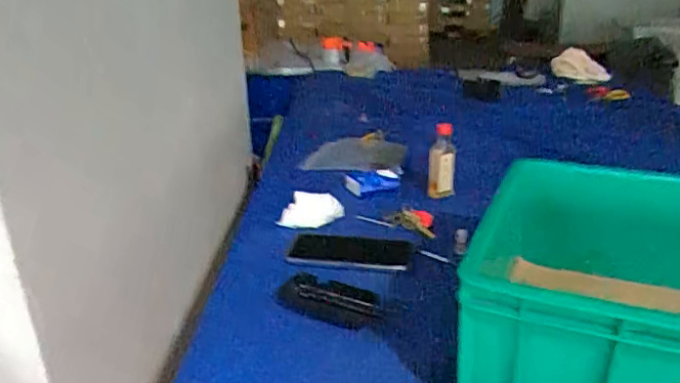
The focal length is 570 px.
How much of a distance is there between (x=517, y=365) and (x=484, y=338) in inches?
1.37

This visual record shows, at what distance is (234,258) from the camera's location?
2.499 ft

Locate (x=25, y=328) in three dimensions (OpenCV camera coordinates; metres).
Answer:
(-0.429, 0.186, 0.776)

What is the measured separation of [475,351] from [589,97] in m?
1.411

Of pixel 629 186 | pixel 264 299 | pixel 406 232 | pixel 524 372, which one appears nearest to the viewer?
pixel 524 372

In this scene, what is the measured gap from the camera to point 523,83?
1.521 meters

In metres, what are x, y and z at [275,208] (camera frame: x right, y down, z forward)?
(-0.096, 0.025, 0.859)

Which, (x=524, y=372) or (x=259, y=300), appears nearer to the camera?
(x=524, y=372)

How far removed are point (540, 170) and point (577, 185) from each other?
4.4cm

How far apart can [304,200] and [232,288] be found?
0.172m

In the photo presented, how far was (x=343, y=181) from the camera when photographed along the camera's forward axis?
3.032 feet

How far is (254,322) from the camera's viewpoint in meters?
0.731

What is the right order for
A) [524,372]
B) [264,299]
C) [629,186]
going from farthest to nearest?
1. [264,299]
2. [629,186]
3. [524,372]

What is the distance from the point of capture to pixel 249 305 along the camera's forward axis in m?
0.733

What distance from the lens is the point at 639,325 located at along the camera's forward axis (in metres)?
0.397

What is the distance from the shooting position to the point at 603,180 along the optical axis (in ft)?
2.016

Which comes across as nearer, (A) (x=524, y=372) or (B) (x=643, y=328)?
(B) (x=643, y=328)

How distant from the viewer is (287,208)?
33.13 inches

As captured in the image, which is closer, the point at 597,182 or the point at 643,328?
the point at 643,328

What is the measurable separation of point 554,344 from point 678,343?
82mm

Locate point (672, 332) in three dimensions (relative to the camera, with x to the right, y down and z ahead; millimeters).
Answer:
(228, 97, 391)

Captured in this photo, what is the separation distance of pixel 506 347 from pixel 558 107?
1361 millimetres

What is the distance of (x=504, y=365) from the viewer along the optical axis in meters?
0.462
